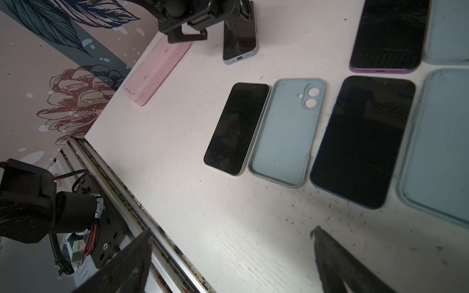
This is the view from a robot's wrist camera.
> How far left or right should I steer the arm to line up with the metal rail, in cm? No need to be exact. Just the number. Use signs: + is right.
-18
> How far forward of the tool tip is the pale blue phone case at column 239, row 57, along the tool axis, in cm? No need to be exact. Just the number.
30
> Which horizontal and vertical shift centers the end effector on the pale blue phone case at column 239, row 57, in cm? No need to be exact. Just the number. Positive means right and up.
(1, 9)
> fingertips to the pink case at column 157, row 73, full move in tool frame pls
Measure in cm. No need to be exact. Just the number. Count right and up and forward as positive.
(-18, 5, 36)
> After a 8 cm push forward along its pointing axis, is the end effector still shy of the metal rail?
yes
